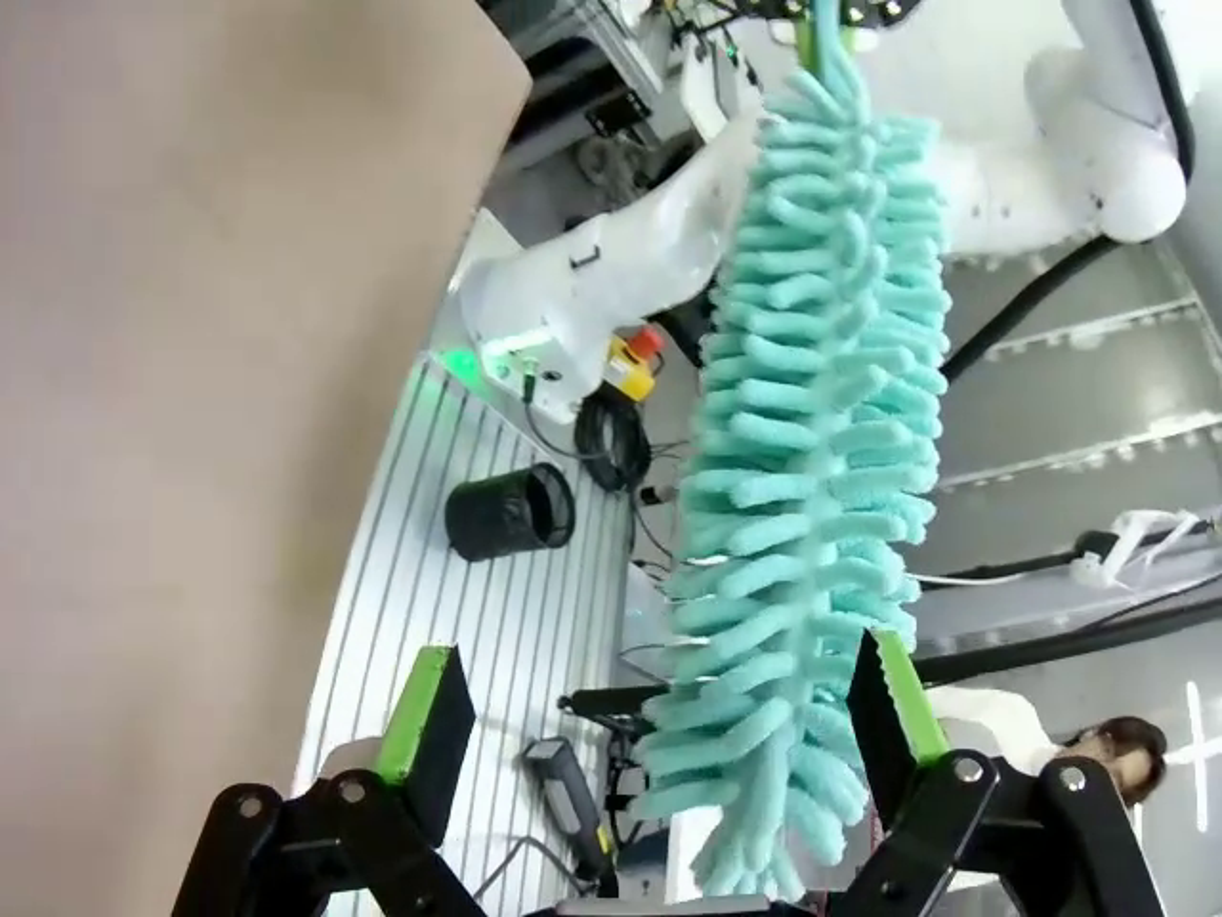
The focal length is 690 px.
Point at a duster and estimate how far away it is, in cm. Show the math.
Position in the image: (812, 442)
Edges: (695, 436), (937, 474)
Apparent size = sqrt((937 - 695)**2 + (474 - 436)**2) = 245 px
True size ~ 7.1 cm
Depth = focal length * true size / apparent size = 690 * 7.1 / 245 = 20.0 cm
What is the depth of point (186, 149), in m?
0.314
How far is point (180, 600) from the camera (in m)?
0.281
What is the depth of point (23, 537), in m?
0.217
